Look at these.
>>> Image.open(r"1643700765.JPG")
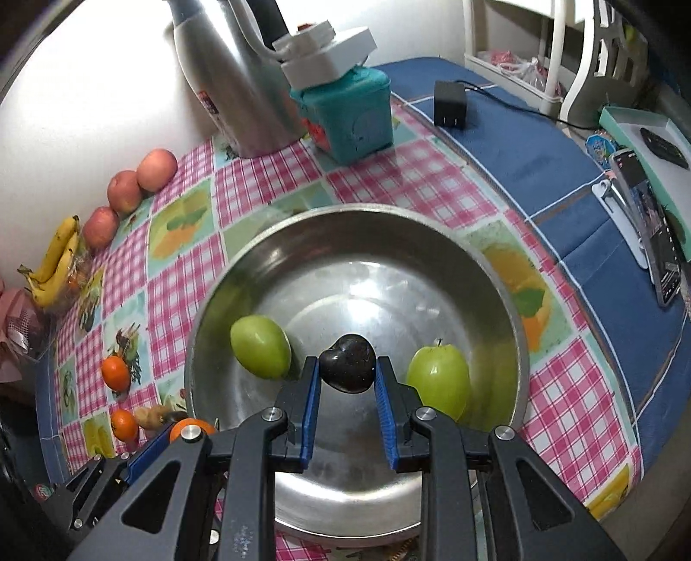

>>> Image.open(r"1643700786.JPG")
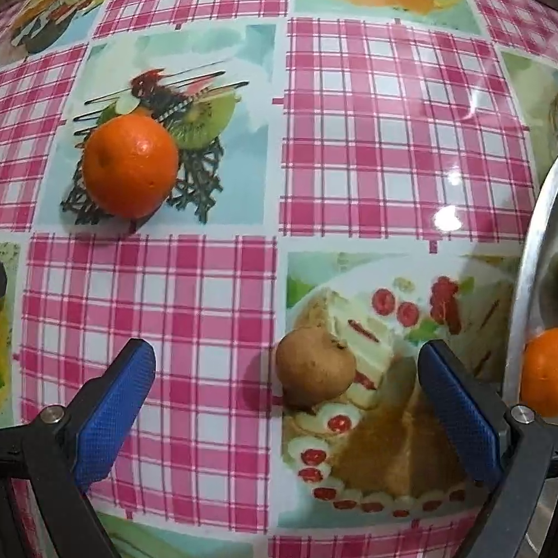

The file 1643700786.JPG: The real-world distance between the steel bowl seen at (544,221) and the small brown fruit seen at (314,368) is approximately nine centimetres.
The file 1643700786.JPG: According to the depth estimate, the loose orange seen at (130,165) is eleven centimetres from the camera.
